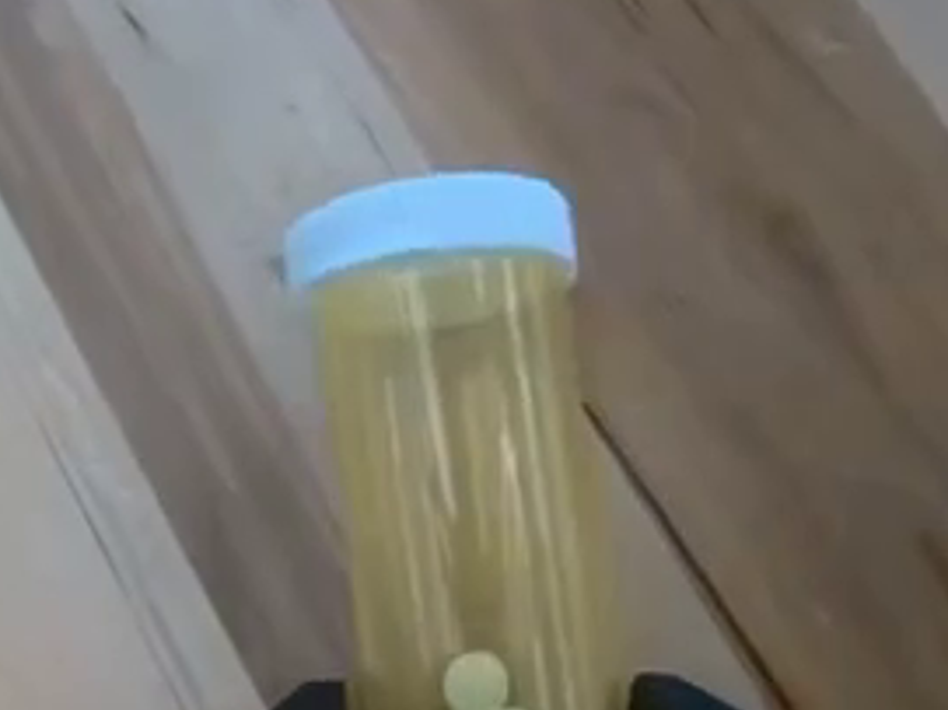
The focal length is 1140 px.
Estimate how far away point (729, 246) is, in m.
0.11
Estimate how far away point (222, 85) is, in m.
0.12
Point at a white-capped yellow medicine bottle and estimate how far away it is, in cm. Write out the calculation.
Location: (432, 260)
Edge pixels: (352, 567), (606, 537)
Size in pixels = √((606 − 352)² + (567 − 537)²) = 256 px
Actual size ≈ 2.4 cm
Depth = focal length × actual size ÷ size in pixels = 1140 × 2.4 ÷ 256 = 10.7 cm
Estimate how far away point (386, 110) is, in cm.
11.7
